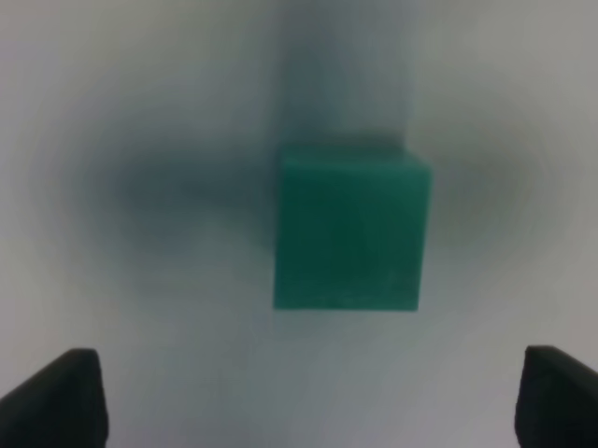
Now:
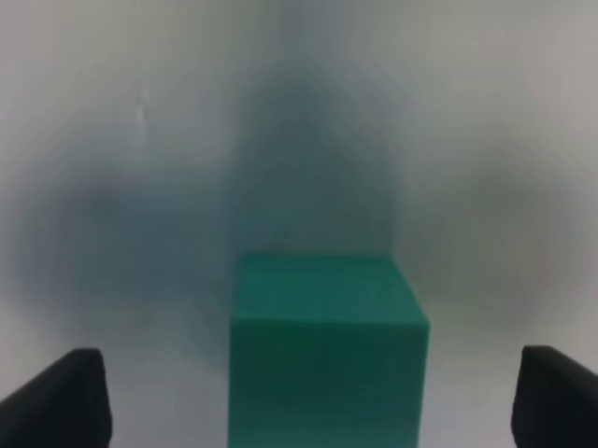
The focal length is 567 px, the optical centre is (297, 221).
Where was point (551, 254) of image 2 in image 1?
[554, 143]
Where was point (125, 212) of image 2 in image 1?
[196, 110]
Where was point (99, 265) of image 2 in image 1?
[175, 156]
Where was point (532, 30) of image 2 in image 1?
out of view
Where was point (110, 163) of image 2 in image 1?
[185, 68]
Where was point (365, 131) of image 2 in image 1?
[395, 36]
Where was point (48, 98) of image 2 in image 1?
[136, 12]
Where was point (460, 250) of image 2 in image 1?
[475, 141]
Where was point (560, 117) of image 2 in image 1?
[559, 22]
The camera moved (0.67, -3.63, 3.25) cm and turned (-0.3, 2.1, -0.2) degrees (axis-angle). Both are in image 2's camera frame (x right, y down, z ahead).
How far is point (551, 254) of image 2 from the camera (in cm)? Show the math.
Same point in image 1: (554, 143)
Lens distortion: small
Without the rotation = (554, 143) rotated by (0.3, -2.1, 0.2) degrees = (530, 142)
Parallax in y = 142 - 254 = -112 px
Pixels from centre = 142 - 221 = -79 px
Depth = (focal length × move down - pixels from centre × move ahead) / parallax = (567 × (-3.63) - (-79) × 3.25) / (-112) = (-2058.21 - (-256.75)) / (-112) = -1801.46 / (-112) = 16.1 cm
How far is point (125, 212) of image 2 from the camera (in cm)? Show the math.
Same point in image 1: (196, 110)
Lens distortion: small
Without the rotation = (196, 110) rotated by (0.3, -2.1, 0.2) degrees = (175, 106)
Parallax in y = 106 - 212 = -106 px
Pixels from centre = 106 - 221 = -115 px
Depth = (focal length × move down - pixels from centre × move ahead) / parallax = (567 × (-3.63) - (-115) × 3.25) / (-106) = (-2058.21 - (-373.75)) / (-106) = -1684.46 / (-106) = 15.9 cm
